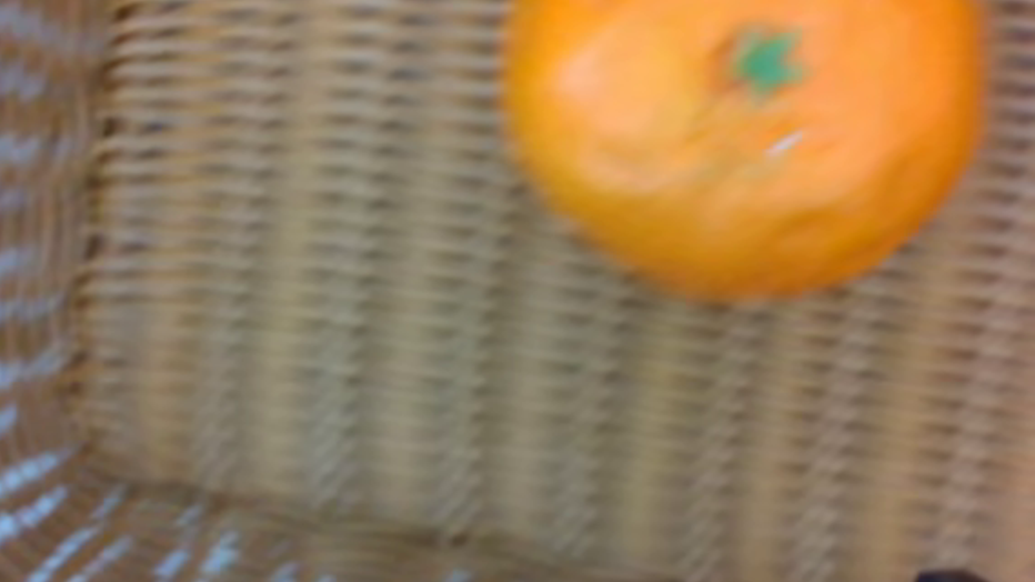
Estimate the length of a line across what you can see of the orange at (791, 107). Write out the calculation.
Physical size: about 6.7 cm
Edge pixels: (504, 107), (977, 107)
Size in the image = 977 - 504 = 473 px
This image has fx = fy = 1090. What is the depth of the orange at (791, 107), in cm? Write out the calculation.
Distance from the camera = focal length * physical size / size in the image = 1090 * 6.7 / 473 = 15.4 cm
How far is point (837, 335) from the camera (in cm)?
20.9
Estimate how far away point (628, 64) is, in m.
0.16
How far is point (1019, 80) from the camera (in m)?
0.20
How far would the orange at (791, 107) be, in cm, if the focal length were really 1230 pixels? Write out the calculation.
Distance from the camera = focal length * physical size / size in the image = 1230 * 6.7 / 473 = 17.4 cm
